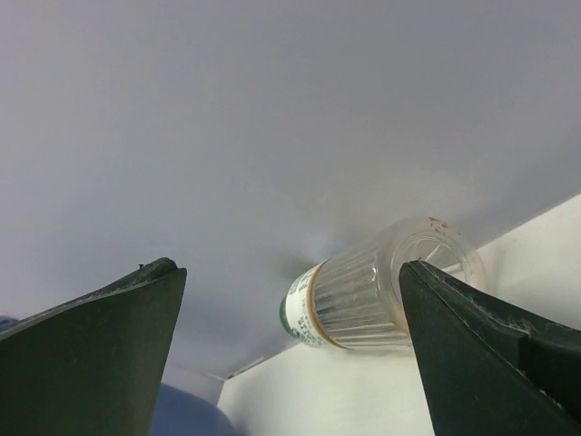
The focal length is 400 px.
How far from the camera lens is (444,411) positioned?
0.107 m

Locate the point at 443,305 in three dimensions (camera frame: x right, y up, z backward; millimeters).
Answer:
(42, -24, -107)

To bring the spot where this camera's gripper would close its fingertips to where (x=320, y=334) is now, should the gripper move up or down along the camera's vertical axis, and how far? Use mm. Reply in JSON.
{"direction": "down", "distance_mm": 45}

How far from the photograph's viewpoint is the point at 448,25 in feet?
0.375

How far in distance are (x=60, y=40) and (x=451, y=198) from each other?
17.7cm

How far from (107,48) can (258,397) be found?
0.380 m

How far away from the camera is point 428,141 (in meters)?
0.153

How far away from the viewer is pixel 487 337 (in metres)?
0.083

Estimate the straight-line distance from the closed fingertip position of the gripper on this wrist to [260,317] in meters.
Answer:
0.242

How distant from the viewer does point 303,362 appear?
333mm

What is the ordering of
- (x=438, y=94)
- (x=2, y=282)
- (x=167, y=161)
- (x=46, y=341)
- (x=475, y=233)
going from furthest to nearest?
(x=2, y=282)
(x=167, y=161)
(x=475, y=233)
(x=438, y=94)
(x=46, y=341)

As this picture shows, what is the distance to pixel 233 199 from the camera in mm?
226

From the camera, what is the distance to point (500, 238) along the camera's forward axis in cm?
16.3

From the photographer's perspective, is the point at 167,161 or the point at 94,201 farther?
the point at 94,201

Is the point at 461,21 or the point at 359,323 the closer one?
the point at 461,21

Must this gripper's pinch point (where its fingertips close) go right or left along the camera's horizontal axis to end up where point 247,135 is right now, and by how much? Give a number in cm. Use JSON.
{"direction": "left", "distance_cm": 2.0}

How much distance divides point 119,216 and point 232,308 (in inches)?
5.75

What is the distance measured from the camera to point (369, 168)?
0.175 meters

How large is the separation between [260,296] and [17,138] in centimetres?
20.4

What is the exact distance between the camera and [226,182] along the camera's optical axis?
212mm

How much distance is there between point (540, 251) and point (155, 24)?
161mm

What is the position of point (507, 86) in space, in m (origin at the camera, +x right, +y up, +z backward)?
(0.070, 0.042, -0.125)

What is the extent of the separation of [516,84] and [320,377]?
233mm

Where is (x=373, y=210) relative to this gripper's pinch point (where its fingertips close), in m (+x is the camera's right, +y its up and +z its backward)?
(0.042, 0.022, -0.049)

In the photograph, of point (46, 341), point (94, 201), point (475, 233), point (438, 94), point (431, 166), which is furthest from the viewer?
point (94, 201)

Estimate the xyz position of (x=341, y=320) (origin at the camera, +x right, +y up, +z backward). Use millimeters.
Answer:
(25, -50, -193)

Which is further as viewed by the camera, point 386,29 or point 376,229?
point 376,229
